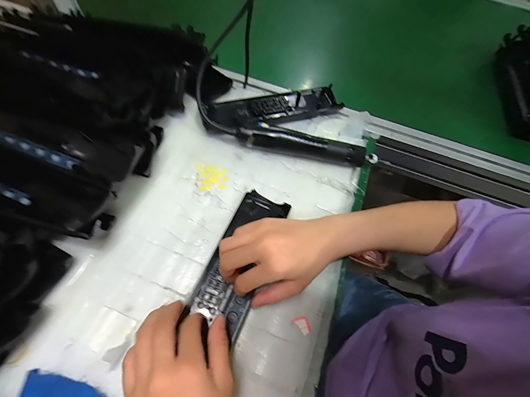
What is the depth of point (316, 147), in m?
0.402
